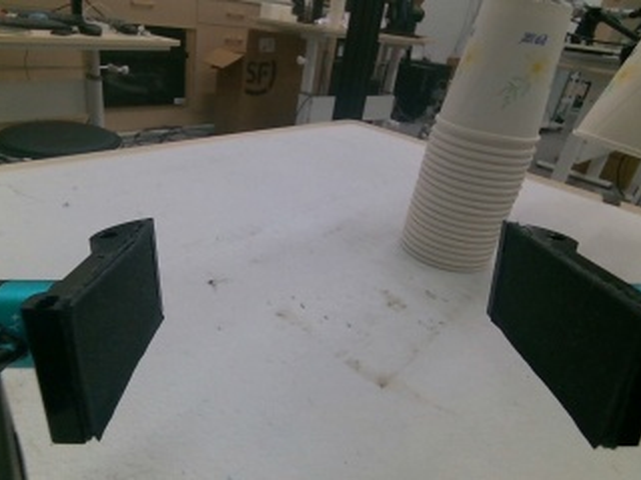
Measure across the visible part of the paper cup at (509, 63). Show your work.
Actual span ~ 5.5 cm
Endpoints: (464, 51), (551, 76)
Span in the image = sqrt((551 - 464)**2 + (76 - 51)**2) = 91 px
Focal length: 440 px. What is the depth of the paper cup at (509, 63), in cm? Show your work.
Depth = focal length * actual span / span in the image = 440 * 5.5 / 91 = 26.6 cm
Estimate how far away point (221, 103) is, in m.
2.74
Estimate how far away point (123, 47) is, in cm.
144.3
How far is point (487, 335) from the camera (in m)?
0.26
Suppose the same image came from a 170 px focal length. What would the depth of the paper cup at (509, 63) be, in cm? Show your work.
Depth = focal length * actual span / span in the image = 170 * 5.5 / 91 = 10.3 cm
